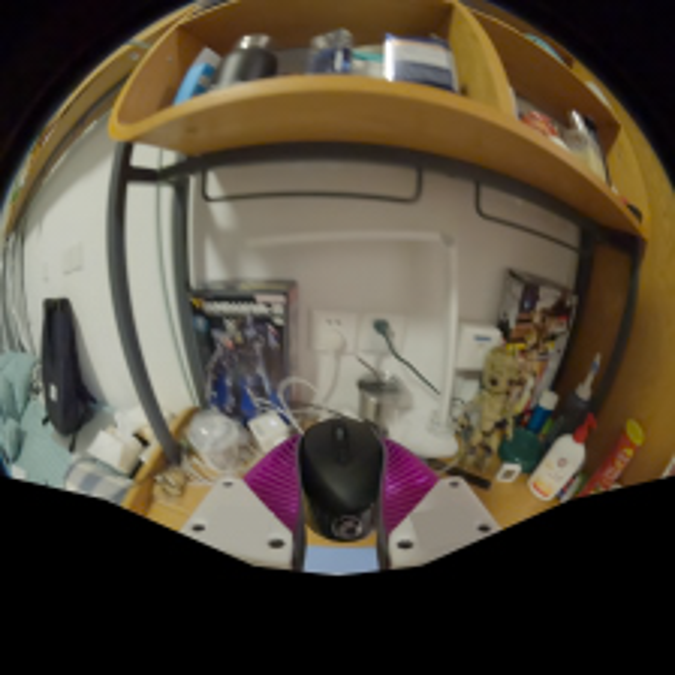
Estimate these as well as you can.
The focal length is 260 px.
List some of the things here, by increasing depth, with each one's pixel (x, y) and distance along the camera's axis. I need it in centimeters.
1. clear plastic bag: [215, 435], 40.2 cm
2. wooden figurine: [501, 372], 41.0 cm
3. boxed blue action figure: [245, 329], 43.8 cm
4. metal cup: [378, 396], 46.6 cm
5. white desk lamp: [438, 435], 51.5 cm

